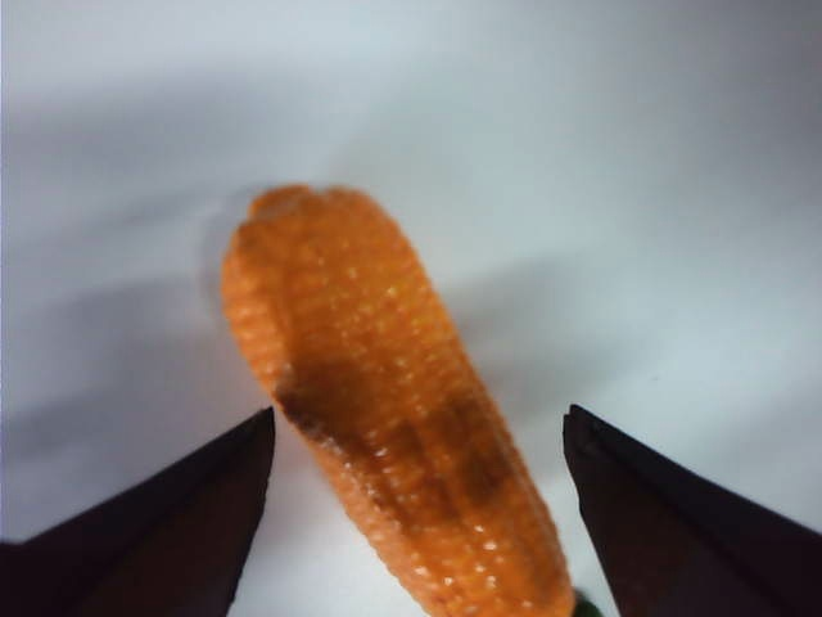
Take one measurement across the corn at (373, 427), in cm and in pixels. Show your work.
Real size ~ 4.6 cm
Edges: (314, 459), (477, 372)
Apparent size = sqrt((477 - 314)**2 + (459 - 372)**2) = 185 px
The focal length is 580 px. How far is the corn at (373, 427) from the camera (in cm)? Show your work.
Depth = focal length * real size / apparent size = 580 * 4.6 / 185 = 14.4 cm
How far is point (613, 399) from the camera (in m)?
0.193
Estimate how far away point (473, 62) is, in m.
0.199
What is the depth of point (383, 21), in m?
0.195
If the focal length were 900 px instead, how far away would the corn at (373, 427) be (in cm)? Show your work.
Depth = focal length * real size / apparent size = 900 * 4.6 / 185 = 22.4 cm
